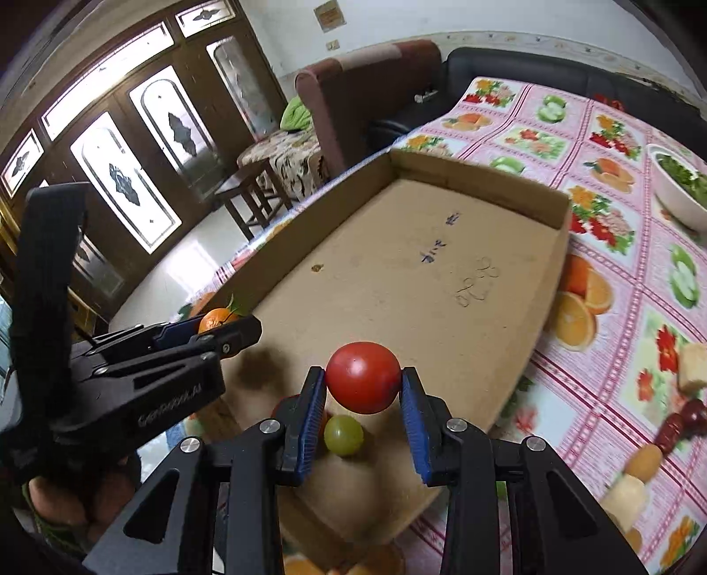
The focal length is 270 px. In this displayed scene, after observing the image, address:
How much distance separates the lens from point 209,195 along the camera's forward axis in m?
2.483

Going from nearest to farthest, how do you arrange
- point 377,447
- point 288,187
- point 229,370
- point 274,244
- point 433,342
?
point 377,447 < point 433,342 < point 229,370 < point 274,244 < point 288,187

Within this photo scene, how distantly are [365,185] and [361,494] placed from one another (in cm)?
27.4

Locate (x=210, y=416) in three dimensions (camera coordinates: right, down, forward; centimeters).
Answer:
(-9.9, 7.4, 14.9)

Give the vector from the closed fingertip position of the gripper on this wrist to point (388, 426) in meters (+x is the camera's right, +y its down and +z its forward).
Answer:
(0.015, 0.033, 0.016)

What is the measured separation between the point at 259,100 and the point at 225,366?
3.315m

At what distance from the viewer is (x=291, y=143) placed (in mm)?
1766

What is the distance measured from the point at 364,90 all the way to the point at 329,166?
475 millimetres

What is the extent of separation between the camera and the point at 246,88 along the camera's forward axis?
6.861 feet

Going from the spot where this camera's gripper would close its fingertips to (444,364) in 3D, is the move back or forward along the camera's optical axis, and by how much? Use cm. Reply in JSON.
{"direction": "forward", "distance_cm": 2.9}

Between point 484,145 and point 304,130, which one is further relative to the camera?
point 304,130

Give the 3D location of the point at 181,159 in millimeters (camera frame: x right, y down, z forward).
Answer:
(-1838, -1493, 2046)

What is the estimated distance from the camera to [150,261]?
2289mm

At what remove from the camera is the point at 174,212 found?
2268 mm

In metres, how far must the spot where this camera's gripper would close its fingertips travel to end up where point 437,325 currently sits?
0.070

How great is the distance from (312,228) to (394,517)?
0.239 metres

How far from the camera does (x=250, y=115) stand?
2.334 meters

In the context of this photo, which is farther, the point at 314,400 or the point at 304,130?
the point at 304,130

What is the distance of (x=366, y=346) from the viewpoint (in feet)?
0.390

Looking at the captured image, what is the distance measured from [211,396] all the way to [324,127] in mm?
1374

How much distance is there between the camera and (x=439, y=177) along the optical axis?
0.835 feet

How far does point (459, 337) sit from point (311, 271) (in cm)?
13.8

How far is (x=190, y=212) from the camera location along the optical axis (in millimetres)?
2402

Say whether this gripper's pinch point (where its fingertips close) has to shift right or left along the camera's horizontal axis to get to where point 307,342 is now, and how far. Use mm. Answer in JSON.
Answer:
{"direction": "left", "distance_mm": 40}

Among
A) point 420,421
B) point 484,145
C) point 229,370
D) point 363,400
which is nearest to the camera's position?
point 420,421

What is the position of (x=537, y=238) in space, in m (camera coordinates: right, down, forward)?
(0.151, -0.056, 0.192)

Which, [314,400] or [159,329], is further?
[159,329]
